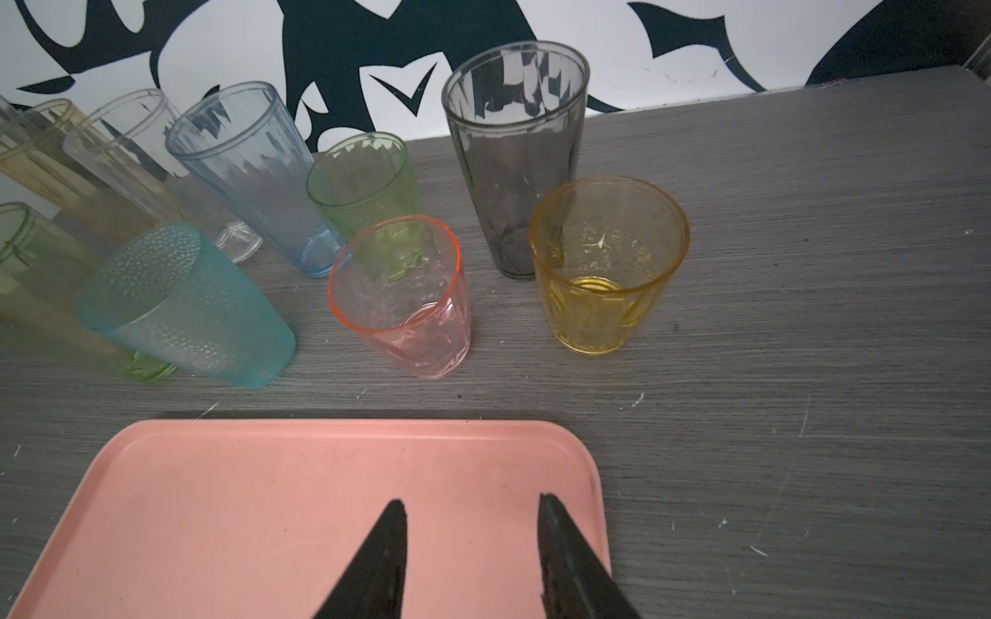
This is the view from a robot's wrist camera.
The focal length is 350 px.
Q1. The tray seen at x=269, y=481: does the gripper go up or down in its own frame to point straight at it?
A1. Down.

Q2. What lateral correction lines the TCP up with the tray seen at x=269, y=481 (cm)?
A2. Left: 14.5 centimetres.

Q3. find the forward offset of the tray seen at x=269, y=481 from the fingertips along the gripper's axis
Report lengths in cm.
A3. Approximately 11.0 centimetres.

